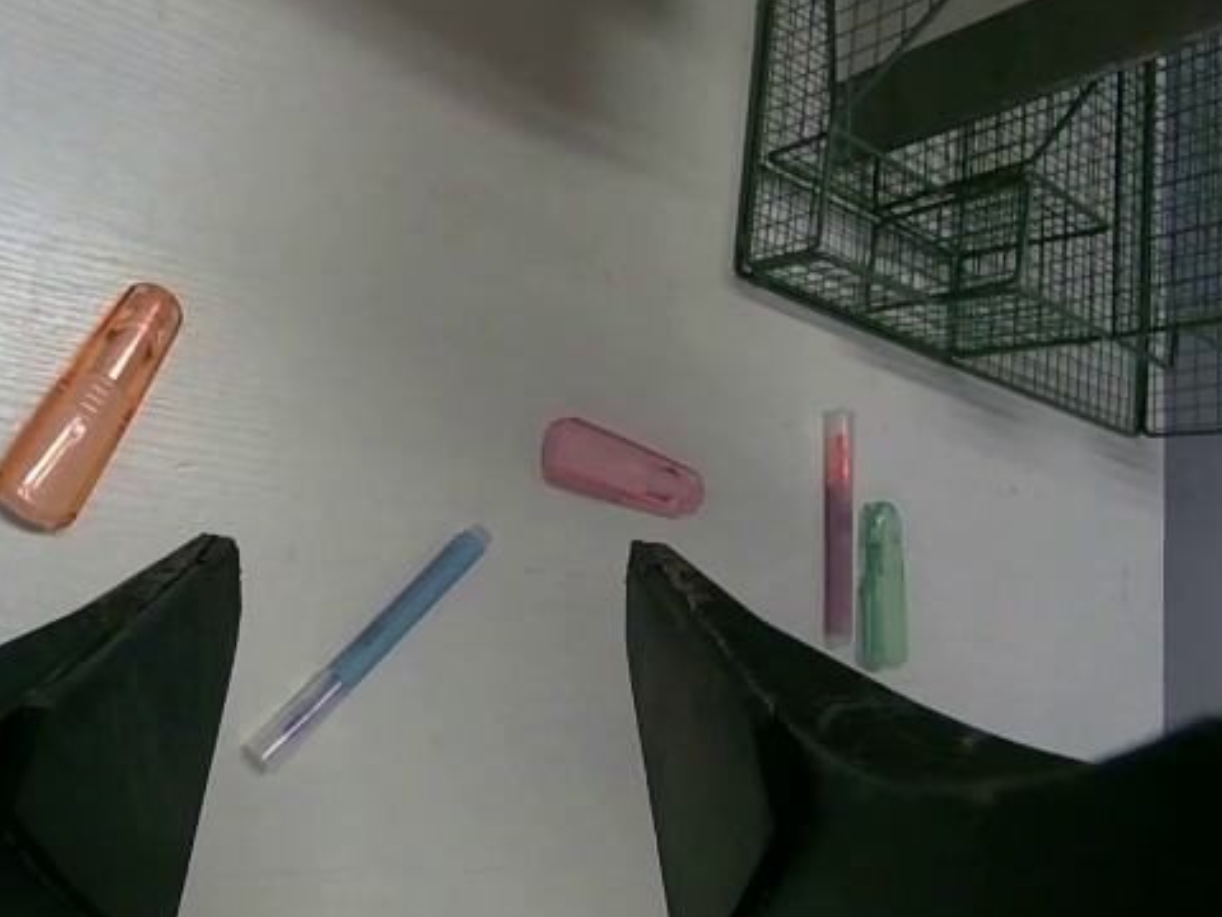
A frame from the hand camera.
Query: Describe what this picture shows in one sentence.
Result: Two dark gripper fingers reach over a white surface scattered with translucent orange, pink and green capsule-like items and two slim pens or markers, with a dark green wire mesh organizer at the upper right.
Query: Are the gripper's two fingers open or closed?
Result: The gripper's fingers are open, with a wide gap between them.
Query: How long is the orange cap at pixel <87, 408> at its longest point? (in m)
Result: 0.086 m
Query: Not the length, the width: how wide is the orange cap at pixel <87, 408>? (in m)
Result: 0.025 m
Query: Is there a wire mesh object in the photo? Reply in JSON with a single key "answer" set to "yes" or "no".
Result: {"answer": "yes"}
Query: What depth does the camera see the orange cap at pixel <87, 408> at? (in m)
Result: 0.310 m
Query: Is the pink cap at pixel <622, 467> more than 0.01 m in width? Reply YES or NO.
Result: YES
